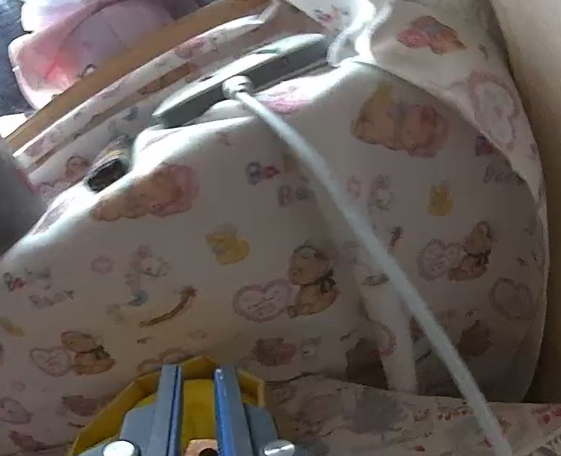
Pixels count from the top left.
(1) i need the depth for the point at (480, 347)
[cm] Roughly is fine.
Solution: 23 centimetres.
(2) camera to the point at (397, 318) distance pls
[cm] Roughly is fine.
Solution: 17 centimetres.
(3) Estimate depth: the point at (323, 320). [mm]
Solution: 194 millimetres.
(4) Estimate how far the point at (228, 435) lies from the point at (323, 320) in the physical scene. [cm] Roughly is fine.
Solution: 12 centimetres.
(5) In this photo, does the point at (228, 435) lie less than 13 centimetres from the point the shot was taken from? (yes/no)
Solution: Yes.
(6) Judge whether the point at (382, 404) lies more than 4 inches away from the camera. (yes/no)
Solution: Yes.
